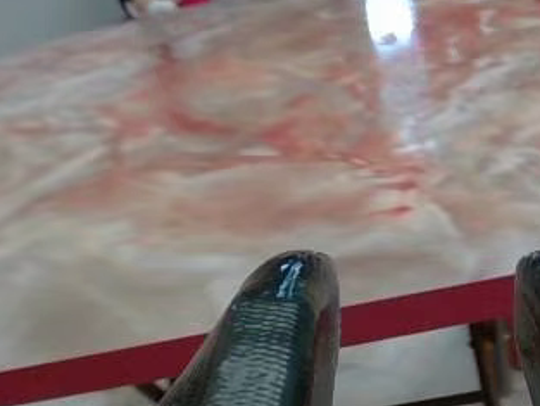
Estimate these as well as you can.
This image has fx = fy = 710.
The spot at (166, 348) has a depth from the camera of 27.7 centimeters.
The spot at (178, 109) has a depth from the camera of 56.1 centimeters.
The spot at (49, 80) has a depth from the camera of 83.2 centimeters.
